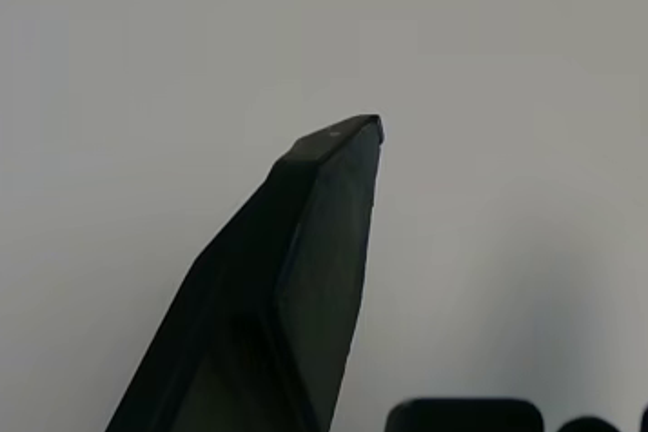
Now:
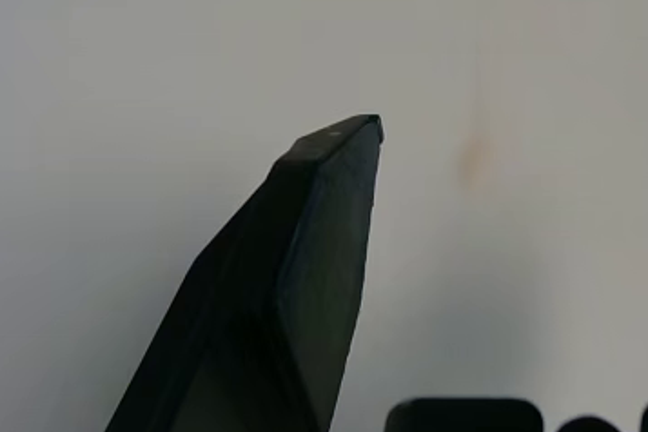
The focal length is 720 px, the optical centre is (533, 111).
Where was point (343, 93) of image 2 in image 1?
[555, 139]
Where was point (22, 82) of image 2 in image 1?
[288, 98]
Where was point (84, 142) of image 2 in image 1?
hidden
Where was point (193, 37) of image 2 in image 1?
[427, 74]
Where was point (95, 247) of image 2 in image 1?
hidden
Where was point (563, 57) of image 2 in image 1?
out of view
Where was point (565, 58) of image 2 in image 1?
out of view
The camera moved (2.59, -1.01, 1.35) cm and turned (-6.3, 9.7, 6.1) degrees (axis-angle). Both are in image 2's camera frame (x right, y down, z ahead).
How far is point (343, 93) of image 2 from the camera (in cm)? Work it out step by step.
Match in image 1: (555, 139)
Lens distortion: small
Without the rotation = (555, 139) rotated by (6.3, -9.7, -6.1) degrees = (431, 64)
Shift in x = 431 − 343 = 88 px
Pixels from centre = 431 − 533 = -102 px
Depth = (focal length × move right − pixels from centre × move ahead) / shift = (720 × 2.59 − (-102) × 1.35) / 88 = (1864.8 − (-137.7)) / 88 = 2002.5 / 88 = 22.8 cm
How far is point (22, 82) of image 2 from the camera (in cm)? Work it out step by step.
Match in image 1: (288, 98)
Lens distortion: too large to triangulate
Depth by eye ≈ 20.4 cm
